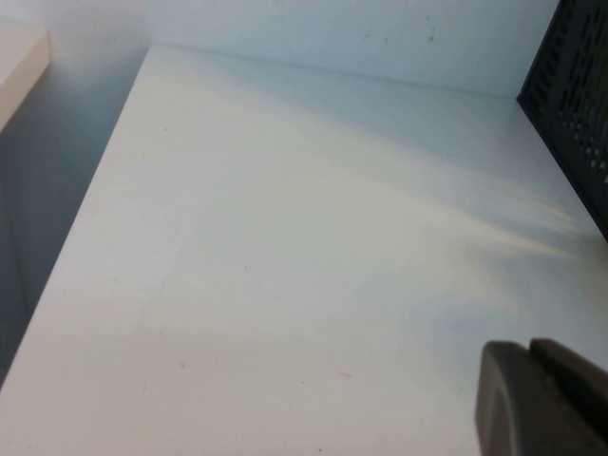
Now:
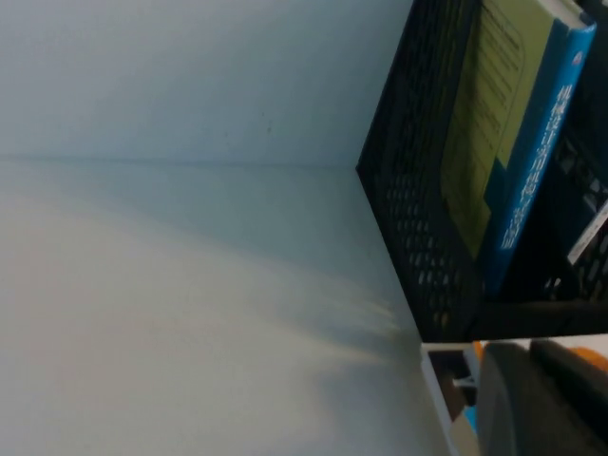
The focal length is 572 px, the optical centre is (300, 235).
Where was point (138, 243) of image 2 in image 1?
[292, 124]
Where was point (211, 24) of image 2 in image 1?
out of view
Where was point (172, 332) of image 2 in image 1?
[327, 194]
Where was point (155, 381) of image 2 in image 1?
[311, 227]
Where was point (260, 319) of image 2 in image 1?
[420, 199]
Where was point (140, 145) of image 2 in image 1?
[298, 46]
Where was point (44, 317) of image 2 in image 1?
[201, 162]
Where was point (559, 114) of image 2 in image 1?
out of view
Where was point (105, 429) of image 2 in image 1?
[261, 254]
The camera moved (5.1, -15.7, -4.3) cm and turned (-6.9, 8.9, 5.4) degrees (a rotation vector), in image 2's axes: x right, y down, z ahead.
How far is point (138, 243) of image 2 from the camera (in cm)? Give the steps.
In image 1: (292, 124)
Lens distortion: small
With the camera's turn undone = (292, 124) rotated by (6.9, -8.9, -5.4) degrees = (186, 54)
Parallax in y = 54 − 243 = -189 px
Pixels from centre = 54 − 235 = -181 px
Depth = (focal length × move down − pixels from centre × move ahead) / parallax = (572 × (-15.7) − (-181) × (-4.3)) / (-189) = (-8980.4 − 778.3) / (-189) = -9758.7 / (-189) = 51.6 cm
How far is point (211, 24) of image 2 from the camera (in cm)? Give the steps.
In image 1: out of view, so can't triangulate
Depth by eye ≈ 49.7 cm
